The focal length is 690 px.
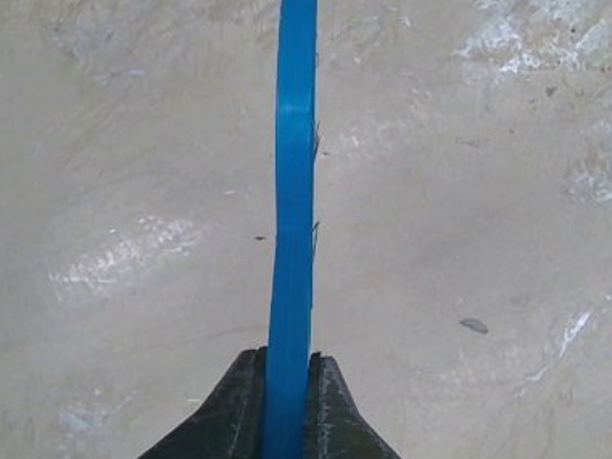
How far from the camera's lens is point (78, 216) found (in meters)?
0.35

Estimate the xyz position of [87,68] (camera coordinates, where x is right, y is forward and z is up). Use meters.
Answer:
(-0.107, 0.345, 0.079)

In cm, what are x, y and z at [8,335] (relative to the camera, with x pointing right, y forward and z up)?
(-14.9, 35.0, -5.4)

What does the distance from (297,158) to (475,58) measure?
22.3 cm

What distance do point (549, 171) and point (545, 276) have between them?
5.2cm

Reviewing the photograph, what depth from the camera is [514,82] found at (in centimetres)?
34.0

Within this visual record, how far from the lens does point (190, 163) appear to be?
345mm

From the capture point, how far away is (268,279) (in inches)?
13.62

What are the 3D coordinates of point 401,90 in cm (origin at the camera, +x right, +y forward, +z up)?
(4.7, 34.2, 6.8)

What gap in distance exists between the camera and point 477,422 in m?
0.35

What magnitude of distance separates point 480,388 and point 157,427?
16.5 cm

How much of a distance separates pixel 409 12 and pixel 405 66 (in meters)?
0.03

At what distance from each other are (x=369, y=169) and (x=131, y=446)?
0.18 m

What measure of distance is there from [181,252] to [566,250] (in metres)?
0.19

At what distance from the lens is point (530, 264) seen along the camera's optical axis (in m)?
0.34

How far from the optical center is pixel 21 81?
1.135 feet

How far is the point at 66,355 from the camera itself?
0.35 metres

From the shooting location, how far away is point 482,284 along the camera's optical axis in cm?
34.4
